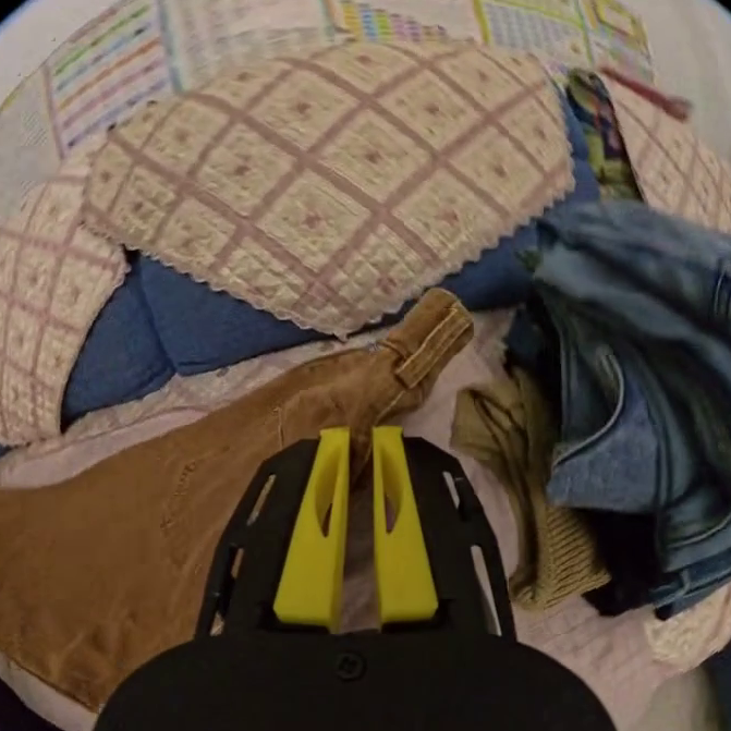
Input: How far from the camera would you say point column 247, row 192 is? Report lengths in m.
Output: roughly 0.500 meters
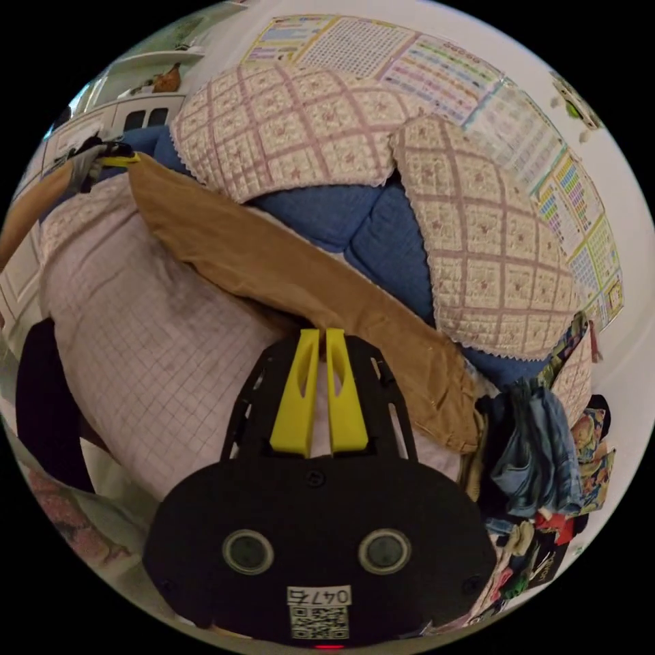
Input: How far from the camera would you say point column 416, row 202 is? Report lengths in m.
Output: roughly 0.462 meters
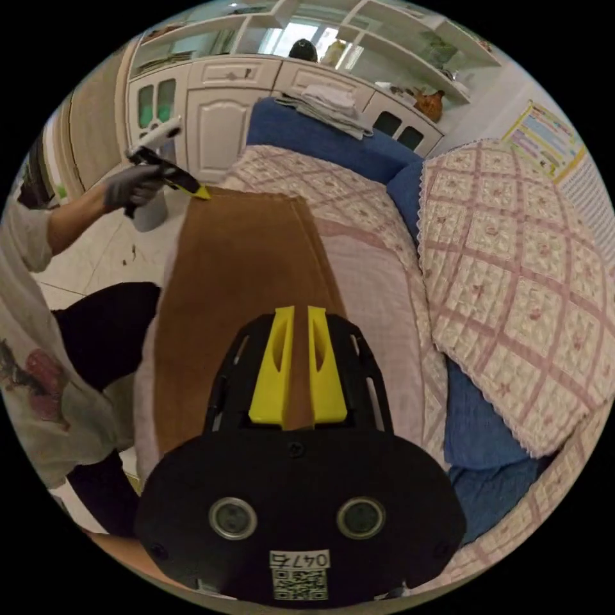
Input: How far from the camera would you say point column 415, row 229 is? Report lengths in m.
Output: roughly 0.523 meters
